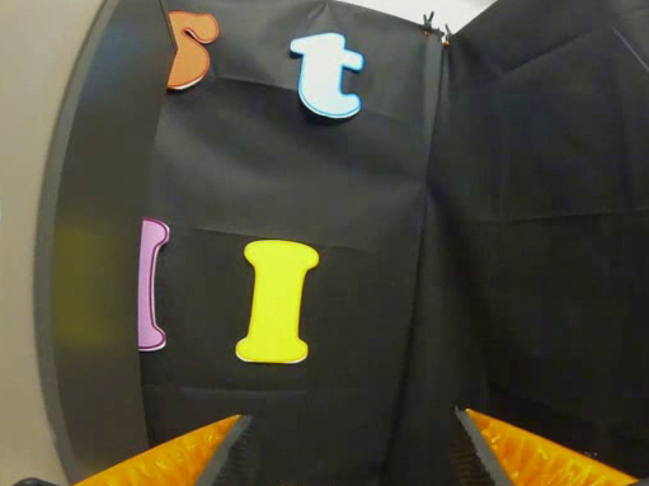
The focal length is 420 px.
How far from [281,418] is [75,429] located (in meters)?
0.61

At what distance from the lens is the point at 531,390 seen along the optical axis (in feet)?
1.94

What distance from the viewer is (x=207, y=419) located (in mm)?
816

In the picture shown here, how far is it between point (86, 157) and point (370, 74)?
0.76m

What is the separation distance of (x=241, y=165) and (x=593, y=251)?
0.69 m

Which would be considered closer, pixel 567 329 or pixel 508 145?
pixel 567 329

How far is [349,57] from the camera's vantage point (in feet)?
2.97

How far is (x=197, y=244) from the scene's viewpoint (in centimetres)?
81.0

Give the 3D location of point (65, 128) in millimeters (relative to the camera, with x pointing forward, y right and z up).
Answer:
(308, -240, 116)

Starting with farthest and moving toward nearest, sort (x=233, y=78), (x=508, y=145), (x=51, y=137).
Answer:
(x=233, y=78) > (x=508, y=145) > (x=51, y=137)

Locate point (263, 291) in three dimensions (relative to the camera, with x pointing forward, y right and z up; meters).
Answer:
(0.855, -0.130, -0.116)

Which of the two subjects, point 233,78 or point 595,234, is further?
point 233,78

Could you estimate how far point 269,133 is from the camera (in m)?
0.85

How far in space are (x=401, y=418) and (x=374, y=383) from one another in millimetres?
133

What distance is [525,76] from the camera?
661 mm

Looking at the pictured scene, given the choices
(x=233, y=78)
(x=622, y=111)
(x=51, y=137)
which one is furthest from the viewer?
(x=233, y=78)

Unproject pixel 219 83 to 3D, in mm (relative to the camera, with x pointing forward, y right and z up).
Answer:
(809, -234, 393)

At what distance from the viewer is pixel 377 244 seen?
91.9 cm

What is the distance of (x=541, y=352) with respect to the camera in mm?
585

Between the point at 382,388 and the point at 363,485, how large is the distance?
1.111 feet

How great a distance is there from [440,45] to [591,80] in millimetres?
580

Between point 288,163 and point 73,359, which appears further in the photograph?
point 288,163

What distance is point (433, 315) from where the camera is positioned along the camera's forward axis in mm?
869
